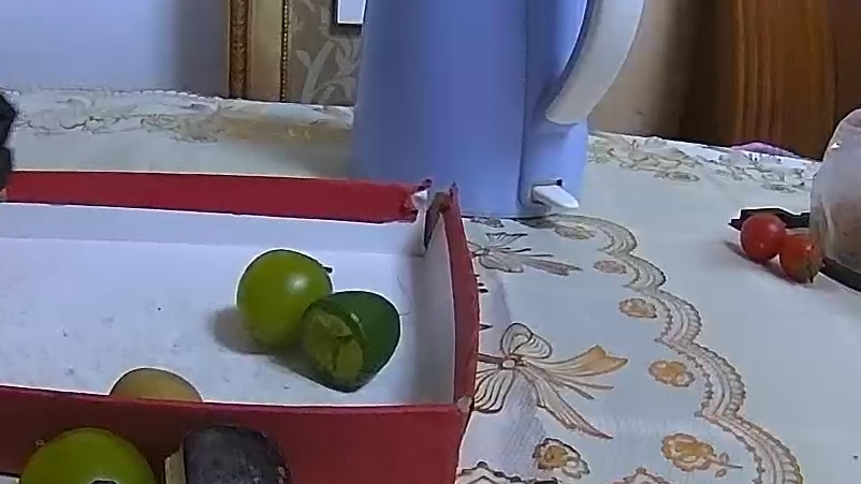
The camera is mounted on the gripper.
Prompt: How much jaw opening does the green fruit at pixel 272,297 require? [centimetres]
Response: 2.7 cm

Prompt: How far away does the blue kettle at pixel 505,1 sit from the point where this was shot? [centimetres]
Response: 40.9 cm

